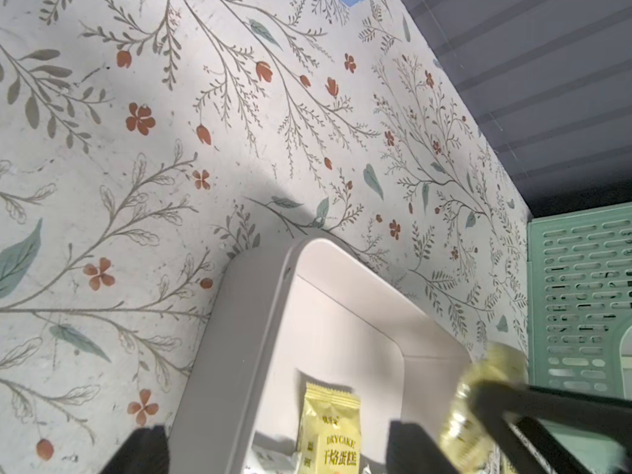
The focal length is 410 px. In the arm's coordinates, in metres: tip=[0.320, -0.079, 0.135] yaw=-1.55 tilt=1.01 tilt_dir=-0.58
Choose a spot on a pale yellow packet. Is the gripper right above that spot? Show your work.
Pale yellow packet: pixel (327, 438)
Going straight down, the gripper lands at: (90, 401)
Error right in the picture ≈ 0.134 m
Error up in the picture ≈ -0.027 m
Picture right, in the arm's axes = (cos(yaw), sin(yaw)) = (cos(-1.55), sin(-1.55)) = (0.021, -1.000)
Picture up, in the arm's axes = (-sin(yaw), cos(yaw)) = (1.000, 0.021)
Move = error right × picture right + error up × picture up = 0.134 × (0.021, -1.000) + (-0.027) × (1.000, 0.021) = (-0.024, -0.135) m
New position = tip + move = (0.320, -0.079) + (-0.024, -0.135) = (0.296, -0.214) m
Distance to move = √((-0.024)² + (-0.135)²) = 0.137 m
Lined up (within 0.02 m)? 0.137 ≥ 0.02, so no
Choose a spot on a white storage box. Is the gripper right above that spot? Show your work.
White storage box: pixel (307, 318)
Going straight down, the gripper lands at: (90, 401)
Error right in the picture ≈ 0.132 m
Error up in the picture ≈ 0.038 m
Picture right, in the arm's axes = (cos(yaw), sin(yaw)) = (cos(-1.55), sin(-1.55)) = (0.021, -1.000)
Picture up, in the arm's axes = (-sin(yaw), cos(yaw)) = (1.000, 0.021)
Move = error right × picture right + error up × picture up = 0.132 × (0.021, -1.000) + 0.038 × (1.000, 0.021) = (0.041, -0.131) m
New position = tip + move = (0.320, -0.079) + (0.041, -0.131) = (0.361, -0.210) m
Distance to move = √(0.041² + (-0.131)²) = 0.137 m
Lined up (within 0.02 m)? 0.137 ≥ 0.02, so no
